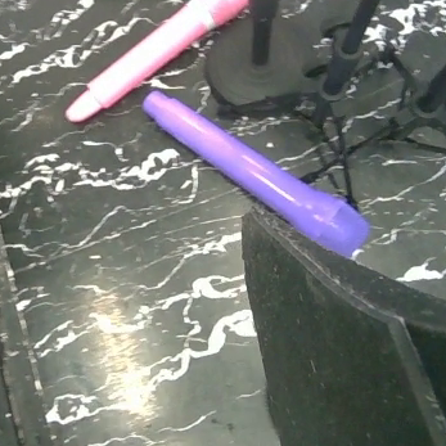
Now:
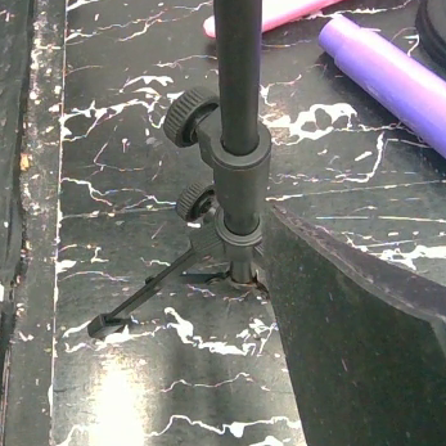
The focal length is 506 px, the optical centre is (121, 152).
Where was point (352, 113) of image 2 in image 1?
[176, 155]
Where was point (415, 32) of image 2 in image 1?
[205, 84]
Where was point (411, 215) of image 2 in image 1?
[219, 217]
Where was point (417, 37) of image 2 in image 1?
[207, 88]
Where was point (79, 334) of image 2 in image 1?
[45, 344]
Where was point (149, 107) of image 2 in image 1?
[47, 180]
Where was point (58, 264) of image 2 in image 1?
[19, 304]
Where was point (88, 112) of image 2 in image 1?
[7, 193]
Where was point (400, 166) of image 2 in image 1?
[209, 185]
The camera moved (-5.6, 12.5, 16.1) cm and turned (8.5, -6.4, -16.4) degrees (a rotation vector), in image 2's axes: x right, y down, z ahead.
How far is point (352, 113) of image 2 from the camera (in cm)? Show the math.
Match in image 1: (176, 155)
Lens distortion: small
With the camera's turn undone = (176, 155) rotated by (-8.5, 6.4, 16.4) degrees = (221, 255)
Disparity in y = 255 - 113 = 142 px
Pixels from centre = 255 - 152 = 103 px
Depth = (focal length × move down - pixels from centre × move ahead) / disparity = (506 × 12.5 - 103 × 16.1) / 142 = (6325 - 1658.3) / 142 = 4666.7 / 142 = 32.9 cm
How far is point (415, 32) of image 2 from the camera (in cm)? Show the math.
Match in image 1: (205, 84)
Lens distortion: small
With the camera's turn undone = (205, 84) rotated by (-8.5, 6.4, 16.4) degrees = (269, 193)
Disparity in y = 193 - 32 = 161 px
Pixels from centre = 193 - 152 = 41 px
Depth = (focal length × move down - pixels from centre × move ahead) / disparity = (506 × 12.5 - 41 × 16.1) / 161 = (6325 - 660.1) / 161 = 5664.9 / 161 = 35.2 cm
